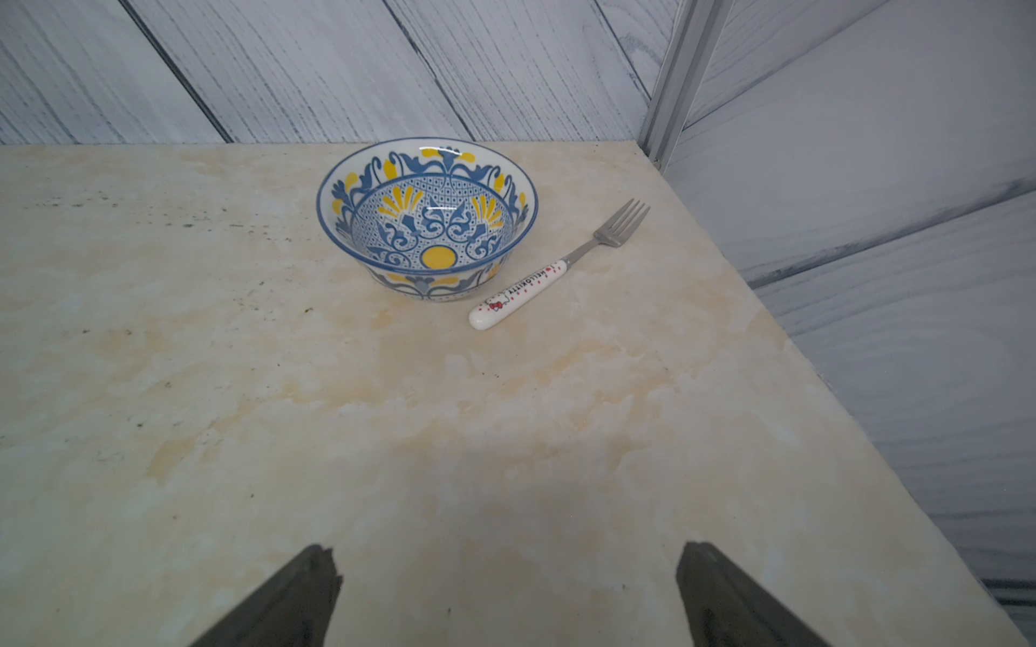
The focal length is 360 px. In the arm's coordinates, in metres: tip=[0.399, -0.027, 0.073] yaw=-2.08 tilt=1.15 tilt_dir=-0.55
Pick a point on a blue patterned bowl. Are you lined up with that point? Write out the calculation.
Blue patterned bowl: pixel (426, 205)
Going straight down, the gripper lands at: (500, 580)
Offset right in the picture: about -0.056 m
Offset up in the picture: about 0.193 m
Picture right, in the arm's axes = (cos(yaw), sin(yaw)) = (cos(-2.08), sin(-2.08)) = (-0.487, -0.873)
Picture up, in the arm's axes = (-sin(yaw), cos(yaw)) = (0.873, -0.487)
Move = offset right * picture right + offset up * picture up = -0.056 * (-0.487, -0.873) + 0.193 * (0.873, -0.487) = (0.196, -0.045) m
New position = tip + move = (0.399, -0.027) + (0.196, -0.045) = (0.595, -0.072) m
Length of the move = sqrt(0.196^2 + (-0.045)^2) = 0.201 m
Lined up (within 0.02 m)? 0.201 >= 0.02, so no
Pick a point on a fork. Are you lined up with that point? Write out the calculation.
Fork: pixel (620, 225)
Going straight down, the gripper lands at: (500, 580)
Offset right in the picture: about 0.090 m
Offset up in the picture: about 0.227 m
Picture right, in the arm's axes = (cos(yaw), sin(yaw)) = (cos(-2.08), sin(-2.08)) = (-0.487, -0.873)
Picture up, in the arm's axes = (-sin(yaw), cos(yaw)) = (0.873, -0.487)
Move = offset right * picture right + offset up * picture up = 0.090 * (-0.487, -0.873) + 0.227 * (0.873, -0.487) = (0.154, -0.189) m
New position = tip + move = (0.399, -0.027) + (0.154, -0.189) = (0.553, -0.216) m
Length of the move = sqrt(0.154^2 + (-0.189)^2) = 0.244 m
Lined up (within 0.02 m)? 0.244 >= 0.02, so no
